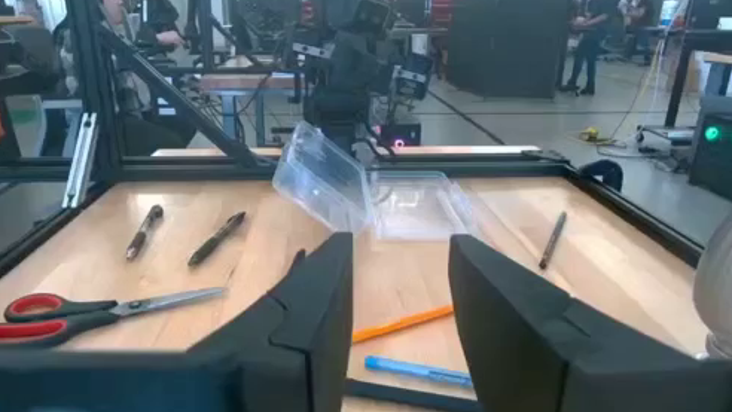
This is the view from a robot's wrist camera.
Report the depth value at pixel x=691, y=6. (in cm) 345.4 cm
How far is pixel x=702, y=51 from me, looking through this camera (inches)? 136.7 in
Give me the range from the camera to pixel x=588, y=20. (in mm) 4854 mm
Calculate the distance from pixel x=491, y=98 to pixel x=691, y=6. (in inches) 85.0 in
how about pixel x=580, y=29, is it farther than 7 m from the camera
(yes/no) no
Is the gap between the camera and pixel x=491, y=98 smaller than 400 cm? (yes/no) no
